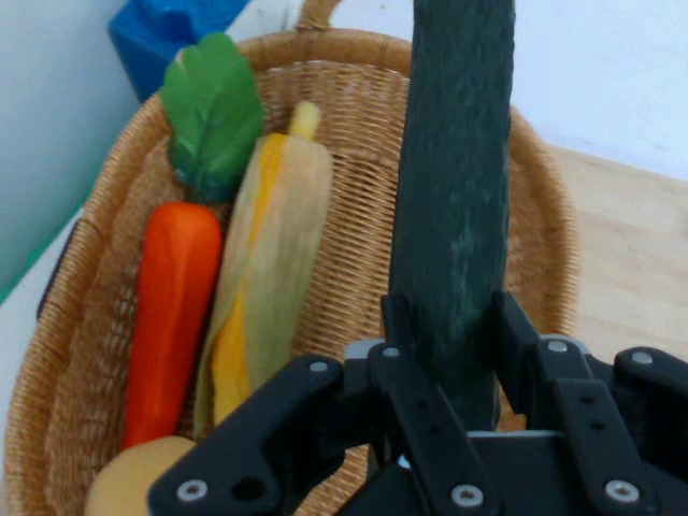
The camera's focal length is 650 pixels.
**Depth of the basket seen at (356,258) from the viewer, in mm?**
420

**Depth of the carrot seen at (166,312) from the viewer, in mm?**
365

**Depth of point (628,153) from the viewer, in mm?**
478

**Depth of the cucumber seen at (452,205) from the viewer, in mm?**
178

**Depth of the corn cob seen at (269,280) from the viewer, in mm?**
358

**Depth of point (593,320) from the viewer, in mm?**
424

